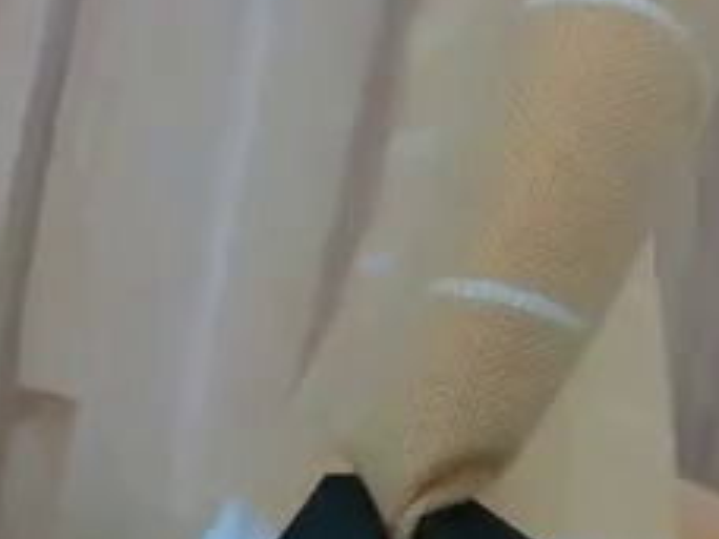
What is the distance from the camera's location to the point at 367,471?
0.356 ft

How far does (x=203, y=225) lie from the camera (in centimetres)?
33.5

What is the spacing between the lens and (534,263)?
111 millimetres

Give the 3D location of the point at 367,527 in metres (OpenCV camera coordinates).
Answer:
(0.001, 0.023, 0.088)

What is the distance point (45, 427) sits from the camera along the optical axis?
0.331m

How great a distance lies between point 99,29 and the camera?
36.0 centimetres

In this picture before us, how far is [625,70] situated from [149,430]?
0.796 ft

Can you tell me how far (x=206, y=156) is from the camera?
340 millimetres

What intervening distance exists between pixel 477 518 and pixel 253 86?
0.878ft

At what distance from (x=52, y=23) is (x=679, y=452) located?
0.255 metres

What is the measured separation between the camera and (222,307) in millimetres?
327

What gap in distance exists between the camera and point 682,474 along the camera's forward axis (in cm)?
28.6

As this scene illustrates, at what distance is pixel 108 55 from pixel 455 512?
11.73 inches

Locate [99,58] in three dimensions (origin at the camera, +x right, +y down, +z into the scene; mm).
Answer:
(-92, -74, 358)

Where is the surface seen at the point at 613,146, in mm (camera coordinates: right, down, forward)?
(27, -13, 113)

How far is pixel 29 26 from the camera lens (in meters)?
0.367

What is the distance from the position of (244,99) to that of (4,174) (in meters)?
0.091

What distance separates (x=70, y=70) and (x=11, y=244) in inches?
2.56
